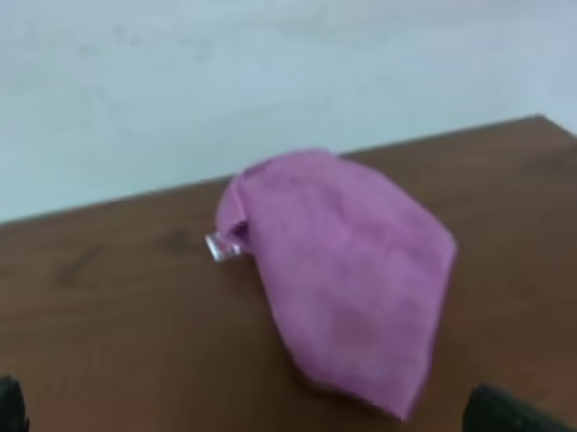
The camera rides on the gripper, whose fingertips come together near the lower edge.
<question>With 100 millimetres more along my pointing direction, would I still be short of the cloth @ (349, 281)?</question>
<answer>Yes.</answer>
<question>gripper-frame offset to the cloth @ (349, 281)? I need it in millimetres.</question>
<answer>81 millimetres right, 93 millimetres down, 230 millimetres forward.</answer>
